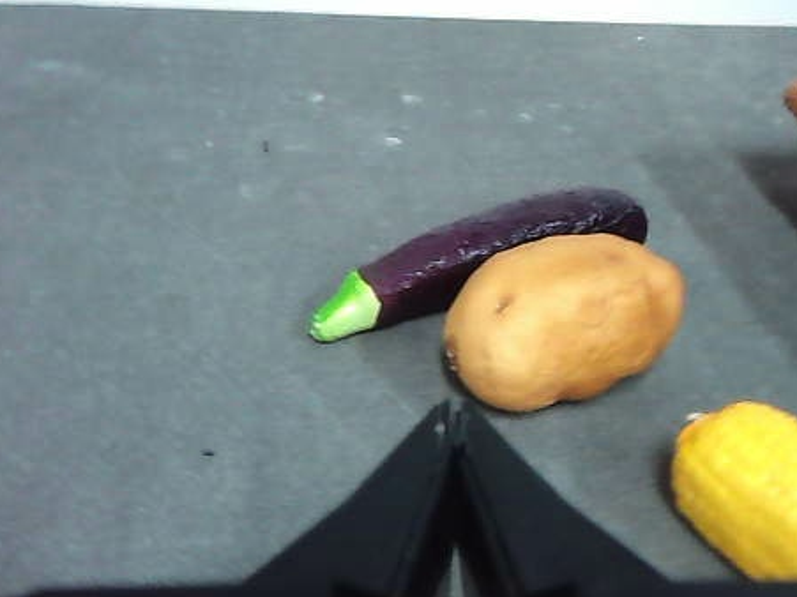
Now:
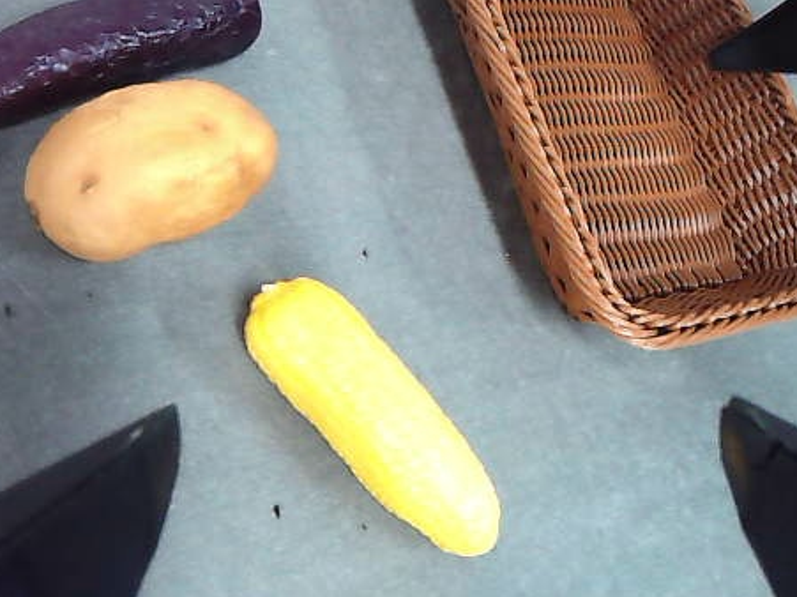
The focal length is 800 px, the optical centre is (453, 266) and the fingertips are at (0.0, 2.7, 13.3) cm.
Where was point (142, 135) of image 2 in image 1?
[552, 259]
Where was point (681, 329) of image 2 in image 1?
out of view
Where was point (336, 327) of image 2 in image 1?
[794, 441]
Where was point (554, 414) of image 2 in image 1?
out of view
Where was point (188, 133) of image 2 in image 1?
[595, 258]
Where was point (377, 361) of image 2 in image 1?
out of view
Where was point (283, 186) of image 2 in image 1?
[688, 363]
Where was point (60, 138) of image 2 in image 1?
[479, 274]
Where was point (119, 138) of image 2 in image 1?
[531, 263]
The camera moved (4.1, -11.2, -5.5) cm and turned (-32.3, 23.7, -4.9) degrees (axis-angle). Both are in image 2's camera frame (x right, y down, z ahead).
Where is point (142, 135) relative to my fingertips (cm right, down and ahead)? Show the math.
Match in image 1: (552, 259)
Lens distortion: small
Corrected for the turn = (552, 259) rotated by (32.3, -23.7, 4.9) degrees = (214, -273)
Parallax in y = -273 - 135 = -408 px
Pixels from centre = -273 - 266 = -539 px
Depth = (focal length × move down - pixels from centre × move ahead) / parallax = (800 × (-11.2) - (-539) × (-5.5)) / (-408) = (-8960 - 2964.5) / (-408) = -11924.5 / (-408) = 29.2 cm
Right of the camera = (x - centre x) × depth / focal length = (142 - 453) × 29.2 / 800 = -11.4 cm
Down from the camera = (y - centre y) × depth / focal length = (135 - 266) × 29.2 / 800 = -4.8 cm
Offset = (right, down, depth) - fingertips = (-11.4, -4.8, 29.2) - (0.0, 2.7, 13.3) = (-11.4, -7.5, 15.9) cm
Between the fingers? no
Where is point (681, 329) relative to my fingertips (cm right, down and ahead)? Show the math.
Match in image 1: out of view, so can't triangulate
Estimated depth ≈ 35.6 cm
Right of the camera = (x - centre x) × depth / focal length = (681 - 453) × 35.6 / 800 = 10.1 cm
Down from the camera = (y - centre y) × depth / focal length = (329 - 266) × 35.6 / 800 = 2.8 cm
Offset = (right, down, depth) - fingertips = (10.1, 2.8, 35.6) - (0.0, 2.7, 13.3) = (10.1, 0.1, 22.3) cm
Between the fingers? no
